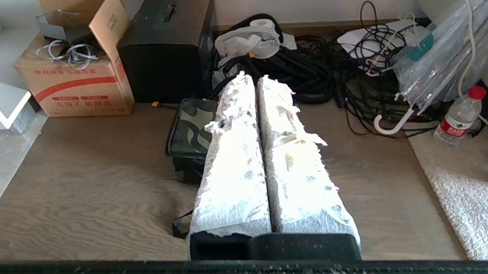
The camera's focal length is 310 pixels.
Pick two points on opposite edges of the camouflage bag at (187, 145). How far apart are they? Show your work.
Physical size ≈ 24.1 cm
Edge pixels: (179, 179), (199, 99)
Size in pixels = √((199 − 179)² + (179 − 99)²) = 82 px
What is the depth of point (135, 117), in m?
1.062
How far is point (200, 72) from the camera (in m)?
0.979
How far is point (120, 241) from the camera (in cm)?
76.2
